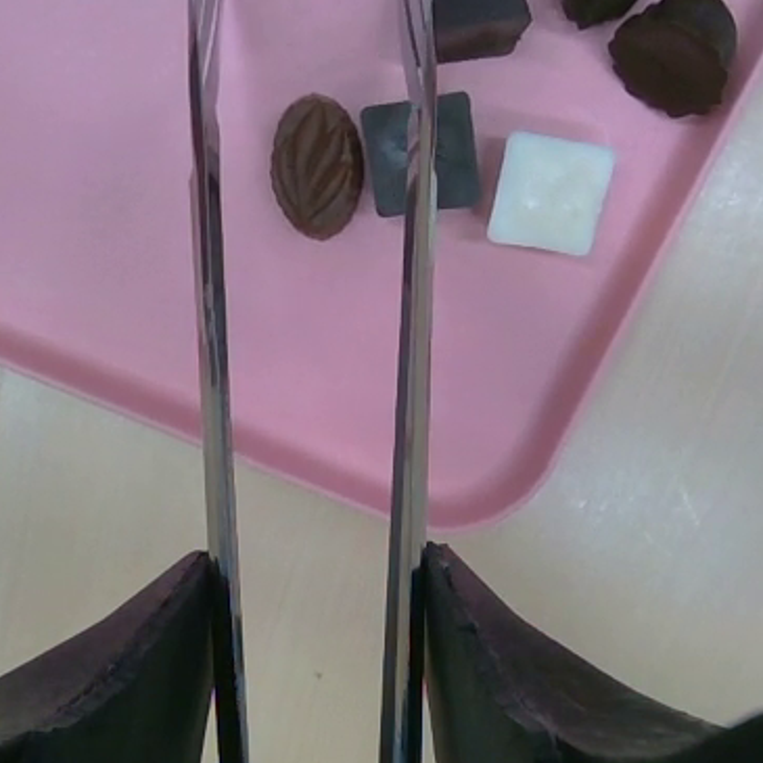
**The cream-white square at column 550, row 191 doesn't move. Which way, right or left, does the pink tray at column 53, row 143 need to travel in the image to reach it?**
right

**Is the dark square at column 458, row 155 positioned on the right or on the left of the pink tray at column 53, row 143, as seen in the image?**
right

